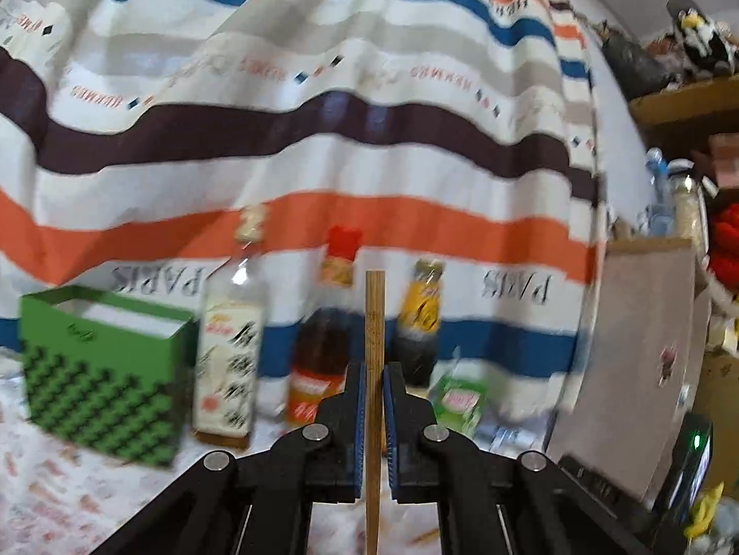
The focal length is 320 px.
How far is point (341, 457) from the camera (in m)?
0.074
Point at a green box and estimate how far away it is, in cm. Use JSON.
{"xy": [105, 387], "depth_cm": 19.0}
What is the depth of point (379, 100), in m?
0.362
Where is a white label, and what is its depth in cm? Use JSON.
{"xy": [231, 326], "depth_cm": 28.1}
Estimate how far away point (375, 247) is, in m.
0.371
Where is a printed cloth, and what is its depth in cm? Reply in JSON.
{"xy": [404, 92], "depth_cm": 35.5}
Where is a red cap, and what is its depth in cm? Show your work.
Pixel: (344, 242)
Opposite edges: (327, 239), (359, 246)
Apparent size = √((359 - 327)² + (246 - 239)²) = 33 px
Real size ≈ 3.5 cm
Distance from the camera = focal length × real size / apparent size = 320 × 3.5 / 33 = 33.9 cm
